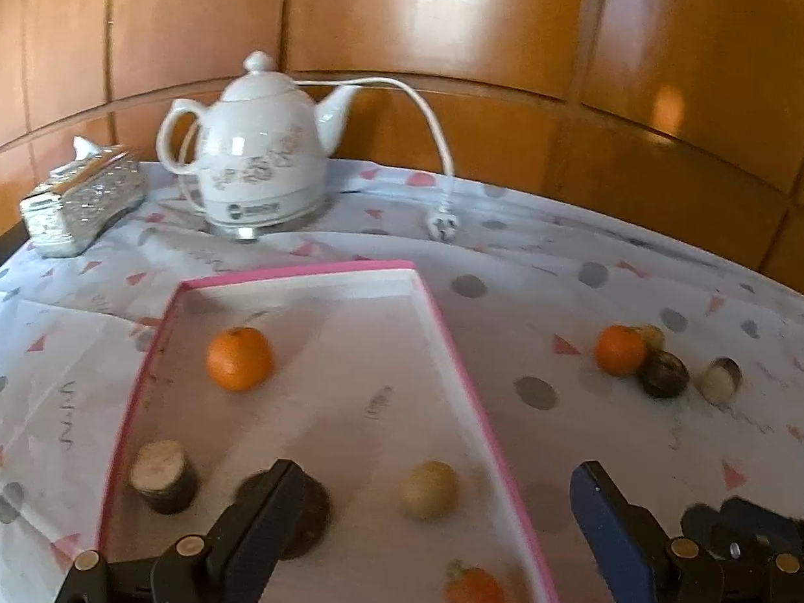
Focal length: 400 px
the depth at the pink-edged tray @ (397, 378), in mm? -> 240 millimetres
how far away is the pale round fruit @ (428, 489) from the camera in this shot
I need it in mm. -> 167 millimetres
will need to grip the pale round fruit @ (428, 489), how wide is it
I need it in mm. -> 27 millimetres
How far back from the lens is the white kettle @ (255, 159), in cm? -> 32 centimetres
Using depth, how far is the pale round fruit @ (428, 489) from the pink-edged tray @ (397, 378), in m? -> 0.09 metres
